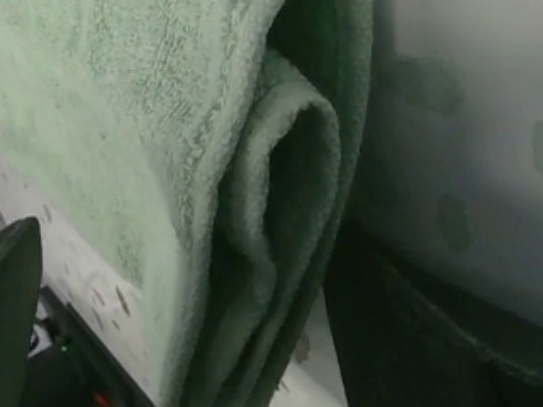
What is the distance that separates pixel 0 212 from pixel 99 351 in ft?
0.955

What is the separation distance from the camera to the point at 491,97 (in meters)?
0.101

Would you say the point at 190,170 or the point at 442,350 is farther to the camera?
the point at 190,170

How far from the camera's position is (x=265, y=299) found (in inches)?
4.63

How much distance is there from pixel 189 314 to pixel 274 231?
21 millimetres

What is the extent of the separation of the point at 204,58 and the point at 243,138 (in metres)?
0.016

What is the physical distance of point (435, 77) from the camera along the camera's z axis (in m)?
0.107

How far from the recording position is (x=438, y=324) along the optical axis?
9.1cm

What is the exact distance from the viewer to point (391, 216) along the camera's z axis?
0.134 metres

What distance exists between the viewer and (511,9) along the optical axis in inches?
3.59

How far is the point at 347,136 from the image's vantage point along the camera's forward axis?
0.382ft

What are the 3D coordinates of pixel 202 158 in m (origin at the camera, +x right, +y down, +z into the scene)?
(-0.011, -0.007, 0.106)

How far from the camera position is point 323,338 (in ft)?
0.598

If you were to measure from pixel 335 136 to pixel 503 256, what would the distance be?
0.112 feet

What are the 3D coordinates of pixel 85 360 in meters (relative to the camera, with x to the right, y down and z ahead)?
(-0.143, 0.121, 0.509)

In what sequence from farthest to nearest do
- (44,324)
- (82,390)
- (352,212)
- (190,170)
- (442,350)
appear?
(44,324)
(82,390)
(352,212)
(190,170)
(442,350)
